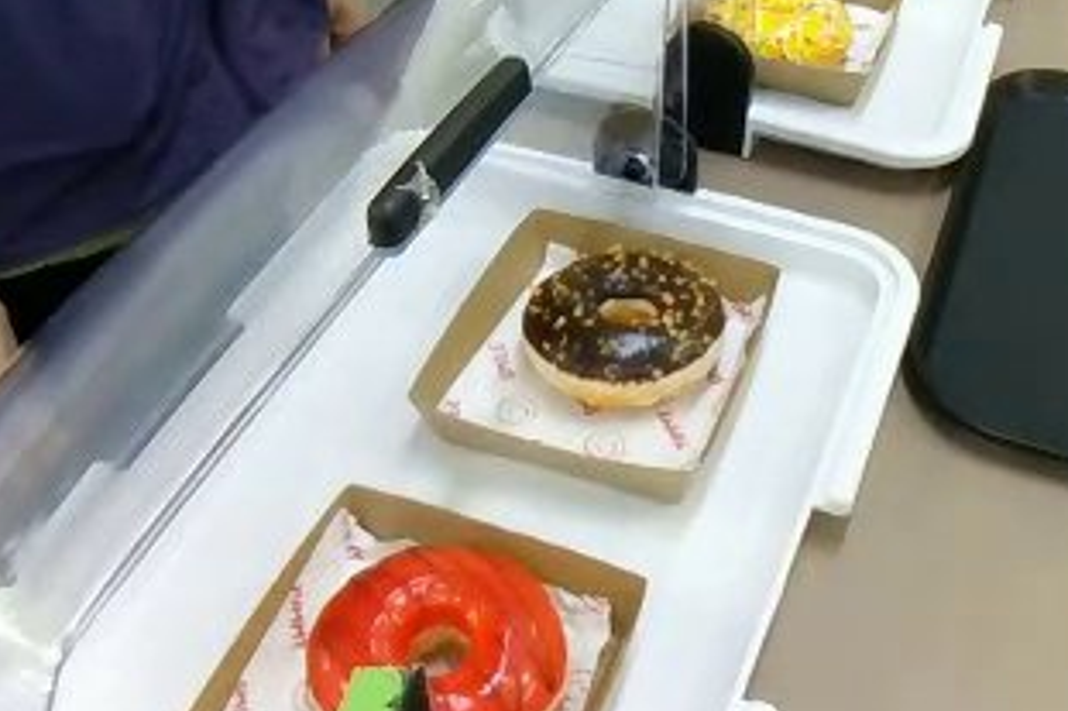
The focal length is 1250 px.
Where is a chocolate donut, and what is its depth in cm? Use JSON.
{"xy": [623, 328], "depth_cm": 56.5}
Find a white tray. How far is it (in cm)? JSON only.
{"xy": [911, 121], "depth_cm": 74.4}
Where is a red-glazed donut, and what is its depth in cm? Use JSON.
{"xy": [461, 613], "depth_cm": 43.6}
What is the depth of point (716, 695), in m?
0.45
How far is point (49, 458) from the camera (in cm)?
30.3
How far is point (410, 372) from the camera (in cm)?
57.5
